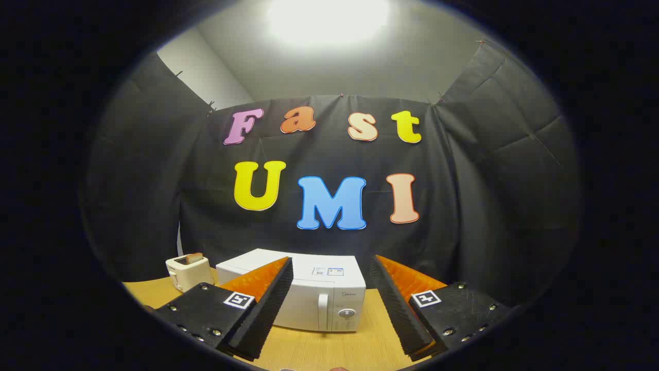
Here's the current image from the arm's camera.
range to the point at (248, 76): 1.630 meters
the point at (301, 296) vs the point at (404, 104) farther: The point at (404, 104)
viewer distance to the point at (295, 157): 0.882 meters
